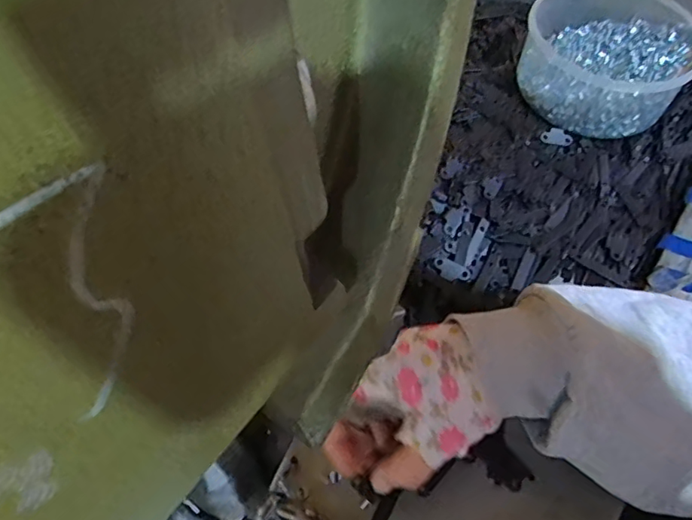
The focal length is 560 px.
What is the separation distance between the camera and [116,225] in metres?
0.09

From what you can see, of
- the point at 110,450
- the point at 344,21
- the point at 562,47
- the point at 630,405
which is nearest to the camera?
the point at 110,450

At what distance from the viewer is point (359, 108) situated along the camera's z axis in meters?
0.17

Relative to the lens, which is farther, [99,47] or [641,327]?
[641,327]

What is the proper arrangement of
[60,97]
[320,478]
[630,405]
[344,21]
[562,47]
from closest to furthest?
[60,97], [344,21], [630,405], [320,478], [562,47]

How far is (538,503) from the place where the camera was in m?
0.34

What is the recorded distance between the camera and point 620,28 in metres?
0.55

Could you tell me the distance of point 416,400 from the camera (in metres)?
0.30

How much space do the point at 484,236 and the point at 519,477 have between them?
0.18 metres

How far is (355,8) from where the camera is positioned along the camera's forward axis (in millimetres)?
157

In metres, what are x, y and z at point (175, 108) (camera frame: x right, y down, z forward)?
(-0.027, -0.024, 0.088)

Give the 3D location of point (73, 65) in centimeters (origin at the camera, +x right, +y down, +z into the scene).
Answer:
(-3.5, -2.5, 7.2)

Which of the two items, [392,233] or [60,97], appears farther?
[392,233]

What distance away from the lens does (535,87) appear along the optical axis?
20.73 inches

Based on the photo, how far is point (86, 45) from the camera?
73mm

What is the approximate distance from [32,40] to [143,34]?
0.01 meters

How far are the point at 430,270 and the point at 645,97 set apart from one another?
23.7cm

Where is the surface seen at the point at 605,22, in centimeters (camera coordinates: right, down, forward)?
(25.8, -23.5, 55.4)

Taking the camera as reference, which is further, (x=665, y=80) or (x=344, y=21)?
(x=665, y=80)

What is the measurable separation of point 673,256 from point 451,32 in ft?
1.13

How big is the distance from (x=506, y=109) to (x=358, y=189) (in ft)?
1.32

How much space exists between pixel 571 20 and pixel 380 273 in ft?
1.75

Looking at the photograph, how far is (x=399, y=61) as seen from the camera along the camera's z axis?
0.523 feet
